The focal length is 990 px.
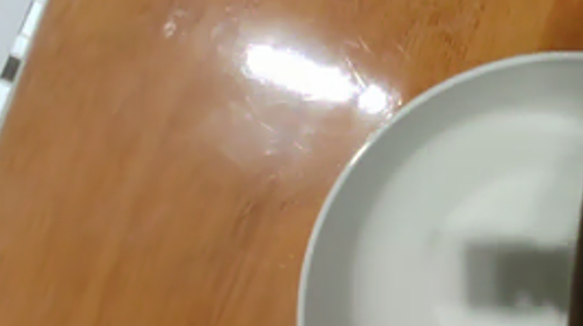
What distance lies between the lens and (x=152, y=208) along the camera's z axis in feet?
1.378

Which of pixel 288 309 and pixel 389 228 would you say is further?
pixel 288 309

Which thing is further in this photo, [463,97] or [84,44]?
[84,44]

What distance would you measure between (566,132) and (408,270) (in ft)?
0.272

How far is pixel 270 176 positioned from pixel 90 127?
0.076 m

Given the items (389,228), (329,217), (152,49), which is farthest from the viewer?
(152,49)

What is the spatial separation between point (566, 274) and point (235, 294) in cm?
13.7

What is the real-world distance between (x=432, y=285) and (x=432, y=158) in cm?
5.5

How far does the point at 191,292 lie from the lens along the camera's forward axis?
0.421 m

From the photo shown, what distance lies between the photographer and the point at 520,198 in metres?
0.388

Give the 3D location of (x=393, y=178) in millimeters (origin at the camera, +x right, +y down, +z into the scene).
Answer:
(38, 6, 369)

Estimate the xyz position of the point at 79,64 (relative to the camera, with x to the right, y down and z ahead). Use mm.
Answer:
(-86, -40, 419)

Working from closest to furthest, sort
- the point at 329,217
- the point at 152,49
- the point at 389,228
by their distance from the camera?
1. the point at 329,217
2. the point at 389,228
3. the point at 152,49

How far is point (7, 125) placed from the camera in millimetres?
425

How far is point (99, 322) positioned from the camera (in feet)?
1.401

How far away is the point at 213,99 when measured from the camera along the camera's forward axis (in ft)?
1.355

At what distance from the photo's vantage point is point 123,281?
424mm

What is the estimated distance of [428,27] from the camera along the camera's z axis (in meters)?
0.398

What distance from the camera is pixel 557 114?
14.65 inches

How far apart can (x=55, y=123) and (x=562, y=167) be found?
20.7 centimetres

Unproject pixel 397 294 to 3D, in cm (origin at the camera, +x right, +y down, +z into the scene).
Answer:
(4.2, 5.2, 39.0)

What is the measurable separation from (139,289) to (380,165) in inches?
5.21

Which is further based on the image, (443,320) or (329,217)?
(443,320)
